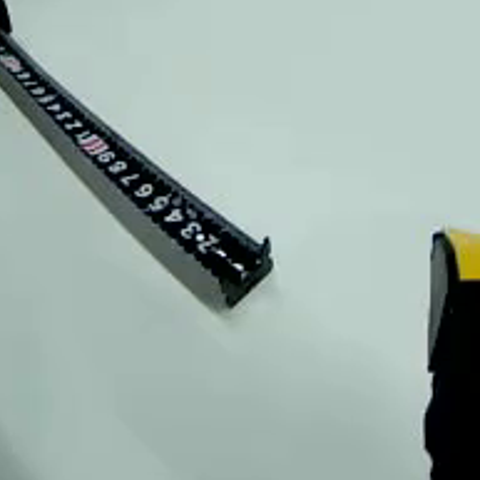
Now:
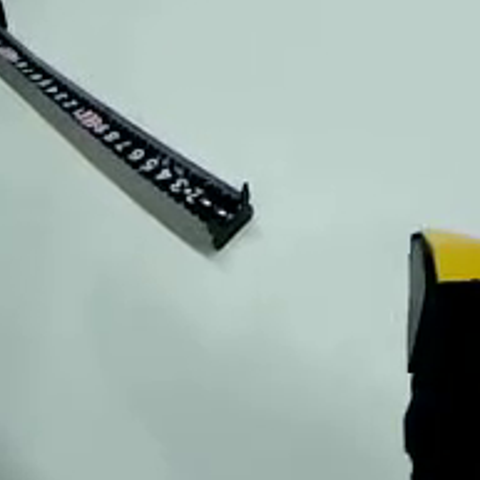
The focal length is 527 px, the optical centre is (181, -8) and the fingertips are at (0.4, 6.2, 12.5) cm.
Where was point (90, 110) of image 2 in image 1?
[95, 134]
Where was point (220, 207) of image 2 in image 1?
[236, 261]
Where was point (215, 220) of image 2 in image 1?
[228, 273]
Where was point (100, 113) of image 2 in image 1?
[106, 138]
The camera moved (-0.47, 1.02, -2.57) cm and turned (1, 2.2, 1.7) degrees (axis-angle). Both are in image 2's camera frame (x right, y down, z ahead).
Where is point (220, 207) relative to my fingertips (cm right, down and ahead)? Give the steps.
Match in image 1: (236, 261)
Lens distortion: too large to triangulate
Depth ≈ 20.5 cm
Right of the camera ≈ 1.6 cm
Down from the camera ≈ 8.9 cm
From the fingertips = (right, down, depth) − fingertips = (1.6, 8.9, 20.5) − (0.4, 6.2, 12.5) = (1.2, 2.7, 8.0) cm
Between the fingers? no
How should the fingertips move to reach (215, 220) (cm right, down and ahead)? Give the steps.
Match in image 1: (228, 273)
Lens distortion: too large to triangulate
Depth ≈ 20.1 cm
Right of the camera ≈ 1.4 cm
Down from the camera ≈ 9.3 cm
From the fingertips = (right, down, depth) − fingertips = (1.4, 9.3, 20.1) − (0.4, 6.2, 12.5) = (1.0, 3.1, 7.6) cm
Between the fingers? no
